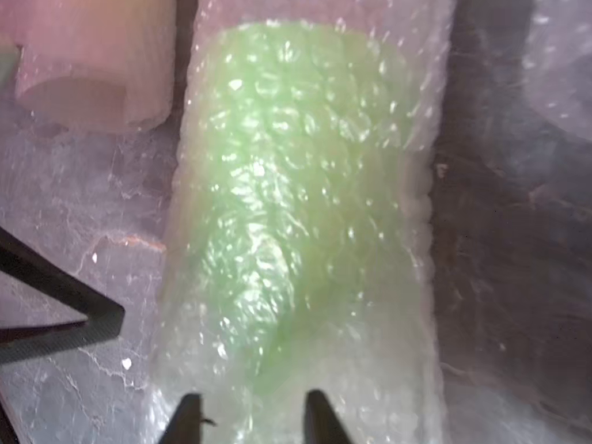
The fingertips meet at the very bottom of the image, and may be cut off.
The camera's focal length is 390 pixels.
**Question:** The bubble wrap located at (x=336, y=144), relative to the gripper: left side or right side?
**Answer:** right

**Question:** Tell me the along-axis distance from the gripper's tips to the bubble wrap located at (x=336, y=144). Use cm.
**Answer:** 5.4 centimetres

